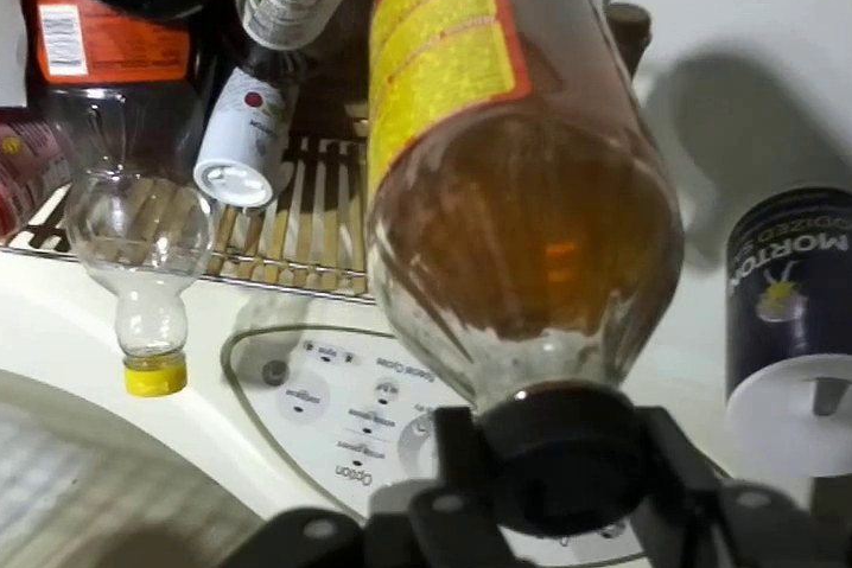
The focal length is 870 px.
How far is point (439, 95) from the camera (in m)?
0.192
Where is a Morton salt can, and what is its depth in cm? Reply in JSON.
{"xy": [826, 412], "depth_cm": 40.7}
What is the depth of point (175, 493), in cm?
84.7
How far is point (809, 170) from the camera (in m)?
0.464
